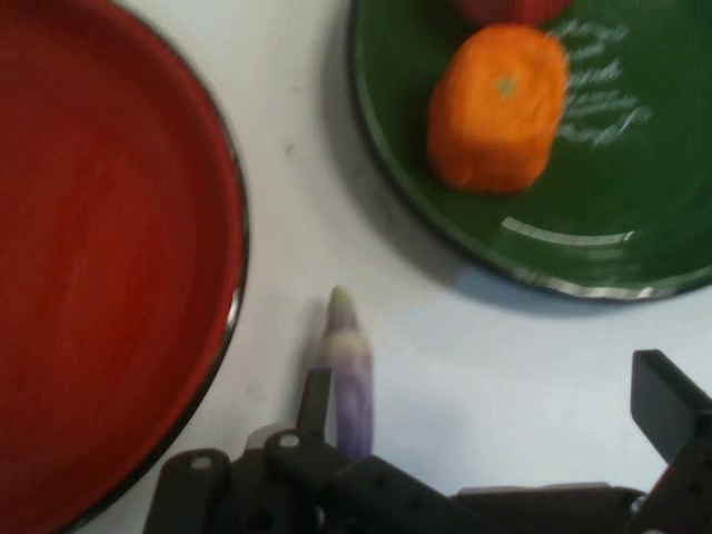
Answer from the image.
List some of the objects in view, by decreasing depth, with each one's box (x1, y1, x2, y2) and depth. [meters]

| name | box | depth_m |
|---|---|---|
| green plate | [349, 0, 712, 300] | 0.313 |
| red plate | [0, 0, 247, 534] | 0.291 |
| orange fruit | [427, 24, 568, 192] | 0.272 |
| purple eggplant | [323, 287, 374, 459] | 0.261 |

